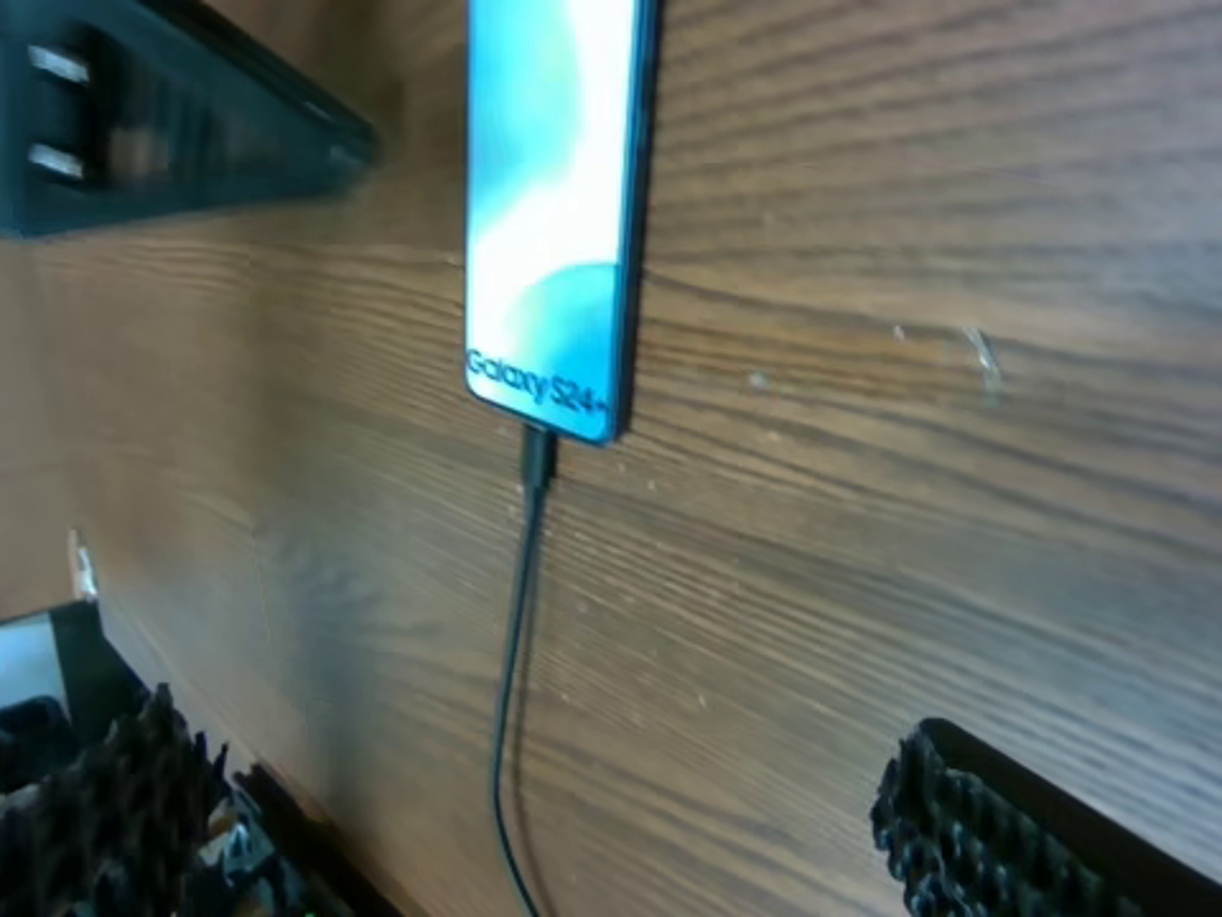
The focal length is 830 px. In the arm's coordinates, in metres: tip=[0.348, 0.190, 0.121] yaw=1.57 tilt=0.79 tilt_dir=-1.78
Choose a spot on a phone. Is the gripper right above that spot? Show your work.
Phone: pixel (561, 52)
Spot straight below the gripper: (982, 496)
Offset right in the picture ≈ -0.128 m
Offset up in the picture ≈ 0.105 m
Picture right, in the arm's axes = (cos(yaw), sin(yaw)) = (cos(1.57), sin(1.57)) = (0.001, 1.000)
Picture up, in the arm's axes = (-sin(yaw), cos(yaw)) = (-1.000, 0.001)
Move = offset right × picture right + offset up × picture up = -0.128 × (0.001, 1.000) + 0.105 × (-1.000, 0.001) = (-0.105, -0.128) m
Target = tip + move = (0.348, 0.190) + (-0.105, -0.128) = (0.243, 0.062) m
Distance to move = √((-0.105)² + (-0.128)²) = 0.166 m
Lined up (within 0.02 m)? 0.166 ≥ 0.02, so no
